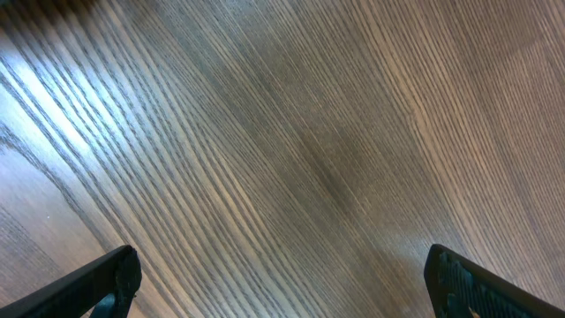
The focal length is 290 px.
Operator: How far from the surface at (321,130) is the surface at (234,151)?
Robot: 6.1 cm
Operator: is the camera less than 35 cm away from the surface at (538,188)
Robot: yes
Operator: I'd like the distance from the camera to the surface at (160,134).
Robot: 19.1 cm
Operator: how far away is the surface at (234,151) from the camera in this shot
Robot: 19.6 cm
